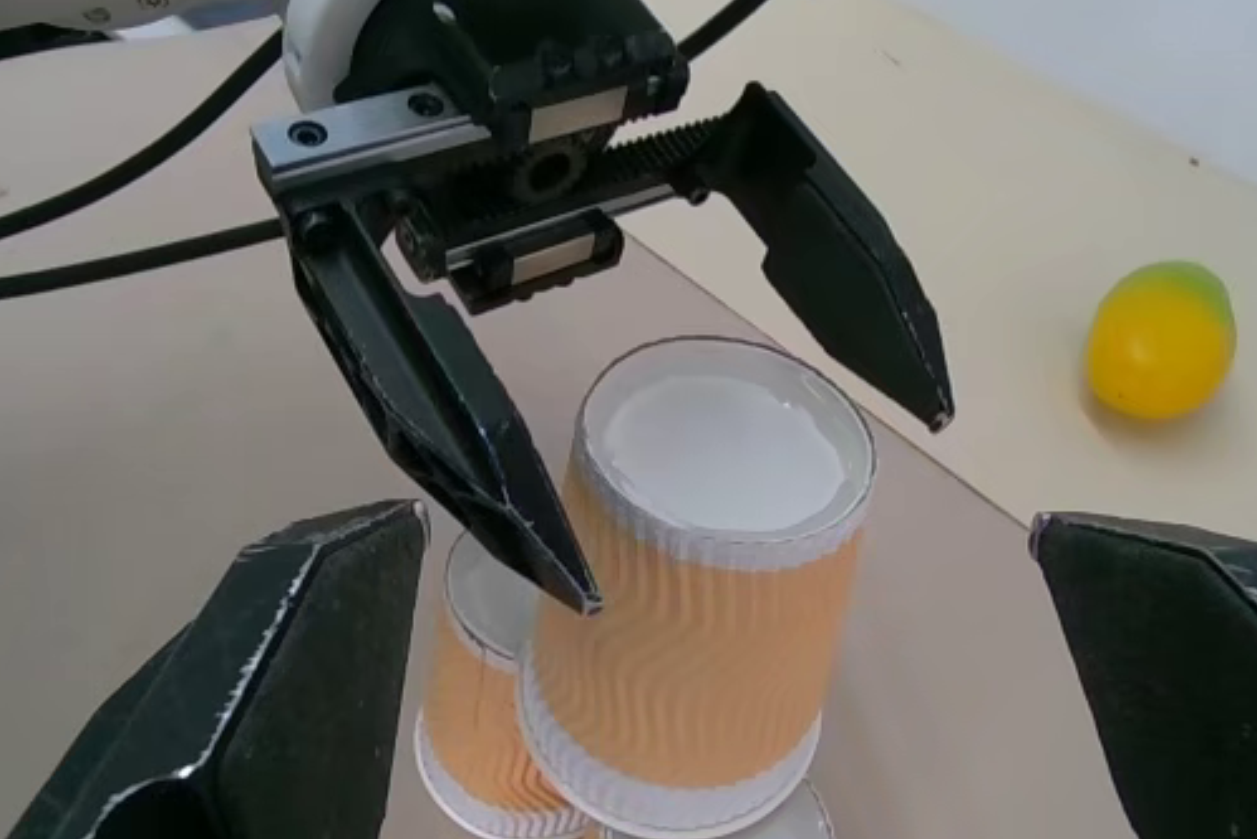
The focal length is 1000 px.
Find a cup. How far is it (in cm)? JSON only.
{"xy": [721, 464], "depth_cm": 17.2}
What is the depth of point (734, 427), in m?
0.177
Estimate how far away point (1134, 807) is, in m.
0.086
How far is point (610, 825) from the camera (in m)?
0.205
